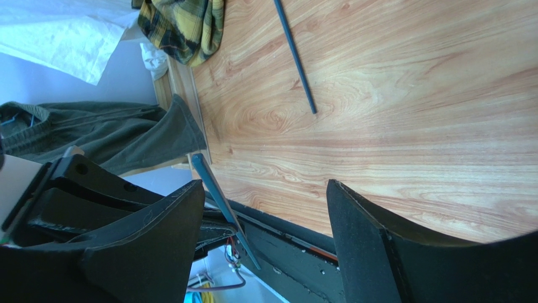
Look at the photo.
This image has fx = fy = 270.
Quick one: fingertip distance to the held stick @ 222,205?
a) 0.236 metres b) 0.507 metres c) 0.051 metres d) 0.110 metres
c) 0.051 metres
